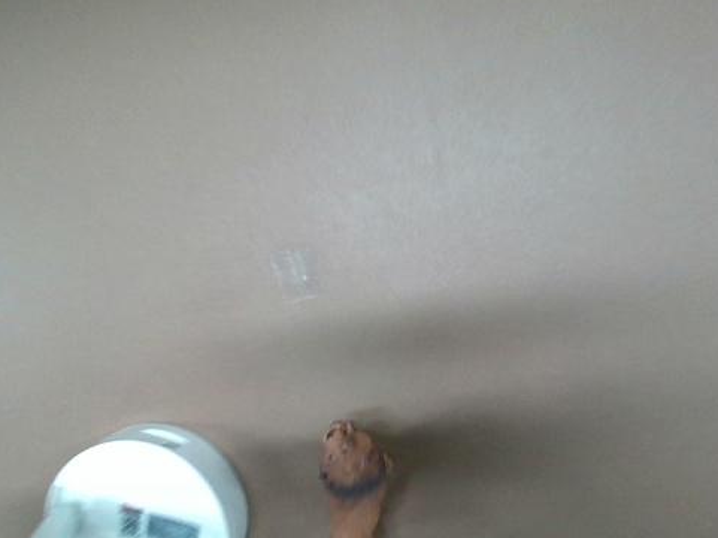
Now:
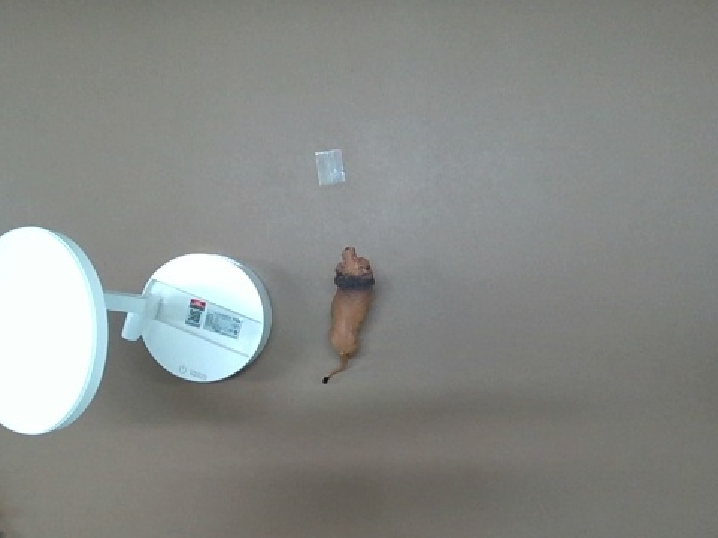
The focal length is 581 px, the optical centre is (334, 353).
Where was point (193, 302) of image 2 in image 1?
[124, 506]
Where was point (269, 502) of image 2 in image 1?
out of view
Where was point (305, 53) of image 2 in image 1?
[229, 102]
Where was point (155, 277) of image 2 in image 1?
[63, 478]
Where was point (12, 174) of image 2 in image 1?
out of view
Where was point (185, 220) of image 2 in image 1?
[100, 377]
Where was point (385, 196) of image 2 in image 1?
[389, 306]
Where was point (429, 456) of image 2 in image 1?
out of view
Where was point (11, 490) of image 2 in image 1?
out of view
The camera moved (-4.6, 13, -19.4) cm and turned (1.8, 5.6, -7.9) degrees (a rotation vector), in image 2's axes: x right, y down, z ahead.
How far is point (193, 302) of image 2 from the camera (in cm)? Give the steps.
Match in image 1: (124, 506)
Lens distortion: small
Without the rotation = (124, 506) rotated by (-1.8, -5.6, 7.9) degrees = (34, 497)
Parallax in y = 497 − 302 = 195 px
Pixels from centre = 497 − 353 = 144 px
Depth = (focal length × move down − pixels from centre × move ahead) / parallax = (581 × 13 − 144 × (-19.4)) / 195 = (7553 − (-2793.6)) / 195 = 10346.6 / 195 = 53.1 cm
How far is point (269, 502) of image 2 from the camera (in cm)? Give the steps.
Match in image 1: out of view, so can't triangulate
Depth by eye ≈ 57.7 cm
